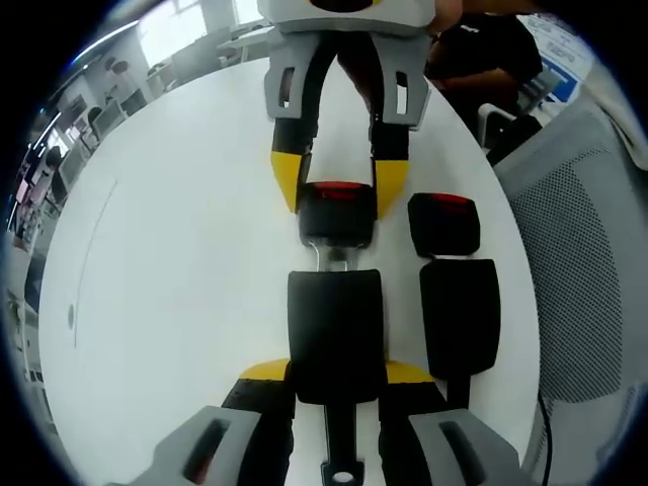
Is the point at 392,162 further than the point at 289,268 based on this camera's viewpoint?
No

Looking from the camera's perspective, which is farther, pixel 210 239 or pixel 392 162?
pixel 210 239

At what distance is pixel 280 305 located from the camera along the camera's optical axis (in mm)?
135

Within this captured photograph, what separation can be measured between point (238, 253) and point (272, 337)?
66mm

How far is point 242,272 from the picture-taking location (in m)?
0.14

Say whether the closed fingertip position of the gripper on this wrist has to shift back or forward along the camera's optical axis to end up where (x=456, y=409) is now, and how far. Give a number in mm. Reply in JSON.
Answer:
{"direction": "back", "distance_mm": 63}

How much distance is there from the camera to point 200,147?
0.20m

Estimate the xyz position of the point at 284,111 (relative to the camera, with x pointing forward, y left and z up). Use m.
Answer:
(0.107, 0.029, 0.088)

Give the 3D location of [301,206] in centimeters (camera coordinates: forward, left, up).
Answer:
(14.2, 2.1, 3.5)

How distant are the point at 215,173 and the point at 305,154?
0.11 metres

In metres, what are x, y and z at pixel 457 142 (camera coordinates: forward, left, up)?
(0.202, -0.152, 0.140)

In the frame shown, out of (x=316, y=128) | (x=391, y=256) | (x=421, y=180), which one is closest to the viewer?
(x=316, y=128)

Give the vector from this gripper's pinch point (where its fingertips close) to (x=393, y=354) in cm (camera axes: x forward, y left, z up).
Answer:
(0.8, -3.6, -0.4)

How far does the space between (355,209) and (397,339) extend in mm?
89

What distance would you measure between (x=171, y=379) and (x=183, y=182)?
0.19 m

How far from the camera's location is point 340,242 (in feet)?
0.45

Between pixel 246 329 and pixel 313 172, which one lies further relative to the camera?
pixel 313 172

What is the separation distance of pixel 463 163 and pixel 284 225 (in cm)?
19.9

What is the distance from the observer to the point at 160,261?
5.71 inches

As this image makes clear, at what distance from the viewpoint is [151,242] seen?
0.498 ft

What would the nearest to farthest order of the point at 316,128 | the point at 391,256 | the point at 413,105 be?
the point at 413,105 → the point at 316,128 → the point at 391,256

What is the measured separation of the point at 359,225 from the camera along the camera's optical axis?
0.14 meters

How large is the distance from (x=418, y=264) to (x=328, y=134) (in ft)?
0.51

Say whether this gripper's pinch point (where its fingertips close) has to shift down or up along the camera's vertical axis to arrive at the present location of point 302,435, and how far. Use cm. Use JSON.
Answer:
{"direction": "down", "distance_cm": 5.8}

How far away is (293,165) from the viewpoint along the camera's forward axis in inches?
4.99

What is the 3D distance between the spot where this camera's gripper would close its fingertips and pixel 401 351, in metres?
0.04

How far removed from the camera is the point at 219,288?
139 millimetres
